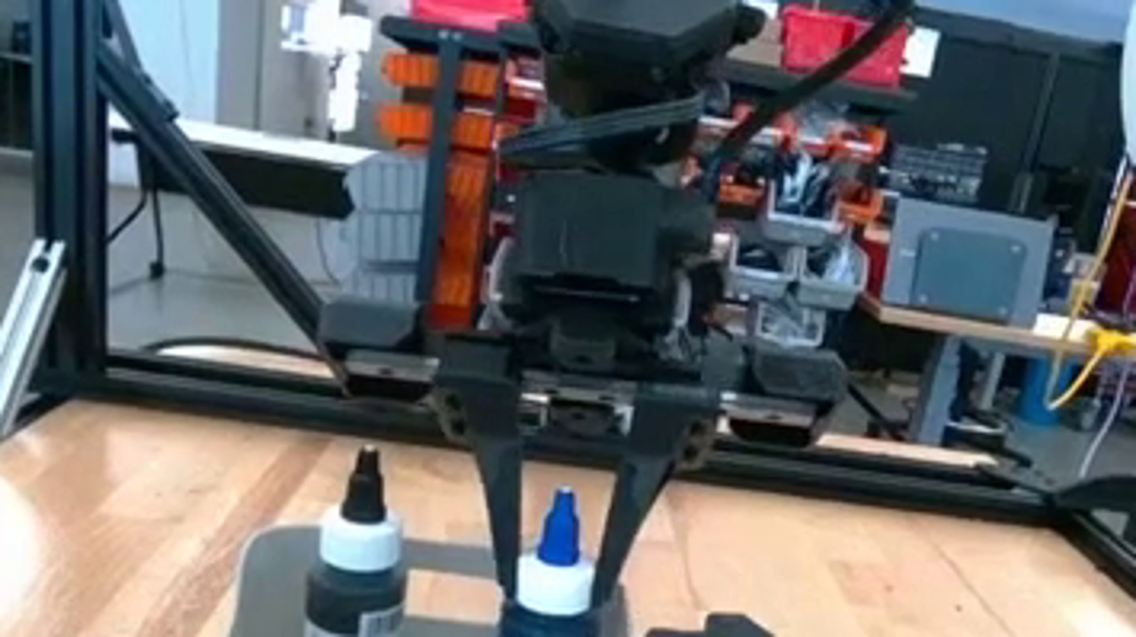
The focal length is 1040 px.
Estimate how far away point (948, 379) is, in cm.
260.8
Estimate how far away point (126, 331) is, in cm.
348.1
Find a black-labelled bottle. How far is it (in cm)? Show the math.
Pixel: (360, 577)
Edges: (309, 607), (402, 615)
Span in the image = √((402 − 309)² + (615 − 607)²) = 93 px
True span ≈ 3.1 cm
Distance = focal length × true span / span in the image = 1040 × 3.1 / 93 = 34.7 cm
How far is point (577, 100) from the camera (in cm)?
34.6
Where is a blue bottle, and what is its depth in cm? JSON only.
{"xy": [545, 619], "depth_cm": 34.3}
